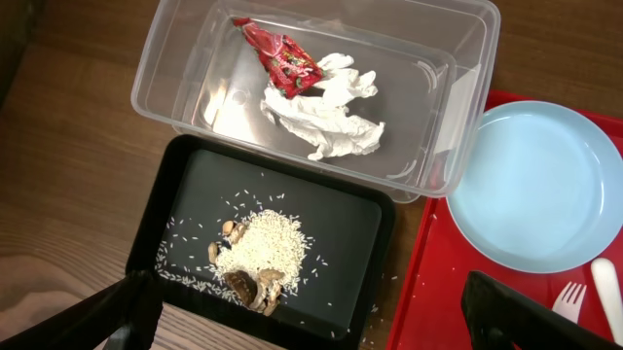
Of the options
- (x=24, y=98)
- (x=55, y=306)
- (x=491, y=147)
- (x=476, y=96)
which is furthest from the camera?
(x=24, y=98)

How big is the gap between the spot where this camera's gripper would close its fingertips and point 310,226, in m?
0.280

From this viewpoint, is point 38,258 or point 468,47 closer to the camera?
point 468,47

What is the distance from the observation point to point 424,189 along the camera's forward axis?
291mm

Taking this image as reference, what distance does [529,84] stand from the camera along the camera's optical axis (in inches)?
14.55

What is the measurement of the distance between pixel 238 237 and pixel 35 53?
0.393 meters

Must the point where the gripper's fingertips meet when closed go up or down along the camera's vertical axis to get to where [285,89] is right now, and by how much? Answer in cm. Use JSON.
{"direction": "up", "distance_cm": 13.0}

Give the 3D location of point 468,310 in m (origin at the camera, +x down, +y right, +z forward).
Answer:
(0.040, 0.046, 0.092)

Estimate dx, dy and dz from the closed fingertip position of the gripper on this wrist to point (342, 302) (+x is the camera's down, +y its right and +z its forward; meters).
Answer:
(0.112, 0.035, 0.267)

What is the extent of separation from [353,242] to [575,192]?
252 mm

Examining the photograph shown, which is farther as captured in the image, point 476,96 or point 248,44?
point 248,44

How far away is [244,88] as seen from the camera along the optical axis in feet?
1.314

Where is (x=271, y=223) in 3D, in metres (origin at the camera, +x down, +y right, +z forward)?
(0.056, -0.049, 0.377)

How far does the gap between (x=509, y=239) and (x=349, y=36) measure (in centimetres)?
30.2

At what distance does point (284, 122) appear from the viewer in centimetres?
37.4

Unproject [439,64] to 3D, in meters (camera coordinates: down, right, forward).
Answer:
(-0.133, 0.152, 0.376)

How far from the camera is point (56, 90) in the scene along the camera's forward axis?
1.412 feet

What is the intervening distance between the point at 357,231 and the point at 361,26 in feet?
0.808

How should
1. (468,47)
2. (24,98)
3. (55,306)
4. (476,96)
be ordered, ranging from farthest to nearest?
1. (24,98)
2. (55,306)
3. (468,47)
4. (476,96)

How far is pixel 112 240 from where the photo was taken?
1.309 ft

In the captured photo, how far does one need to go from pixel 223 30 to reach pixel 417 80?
0.255m

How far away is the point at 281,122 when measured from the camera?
0.375m

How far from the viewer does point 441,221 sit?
36.0cm

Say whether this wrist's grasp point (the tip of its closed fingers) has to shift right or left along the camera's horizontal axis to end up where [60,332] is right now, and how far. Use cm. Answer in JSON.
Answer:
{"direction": "left", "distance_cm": 4.7}

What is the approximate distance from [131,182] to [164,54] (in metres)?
0.174

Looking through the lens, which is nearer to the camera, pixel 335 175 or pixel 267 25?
pixel 335 175

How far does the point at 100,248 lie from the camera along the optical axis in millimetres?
399
